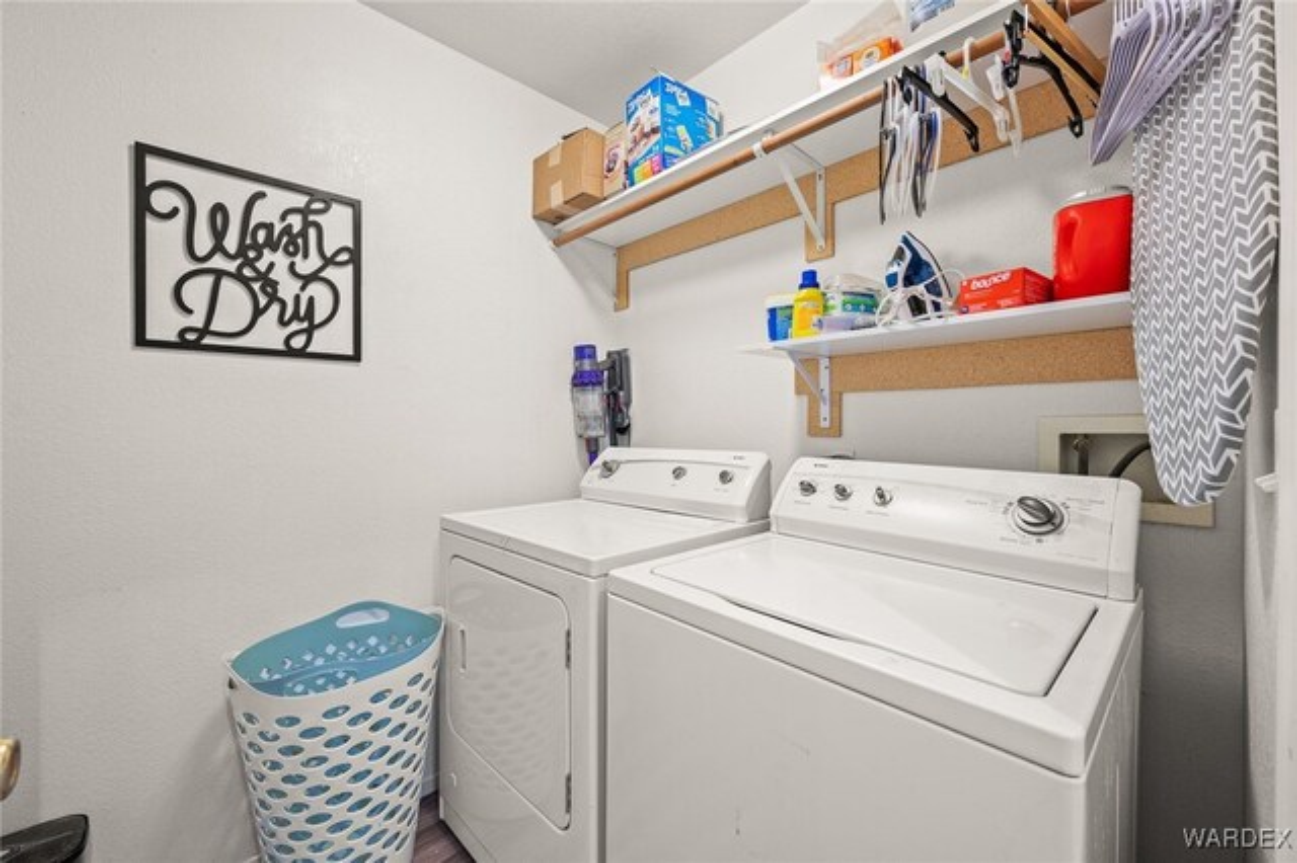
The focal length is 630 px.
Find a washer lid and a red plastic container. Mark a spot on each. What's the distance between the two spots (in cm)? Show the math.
Washer lid: pixel (900, 606), depth ≈ 87.9 cm
Red plastic container: pixel (1093, 244), depth ≈ 98.3 cm
Difference across the image ≈ 63.6 cm
Depth difference = 98.3 - 87.9 = 10.4 cm
Distance = sqrt(difference across the image^2 + depth difference^2) = sqrt(63.6^2 + 10.4^2) = 64.4 cm
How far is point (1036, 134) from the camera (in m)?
1.18
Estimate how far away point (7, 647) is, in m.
1.09
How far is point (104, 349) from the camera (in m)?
1.17
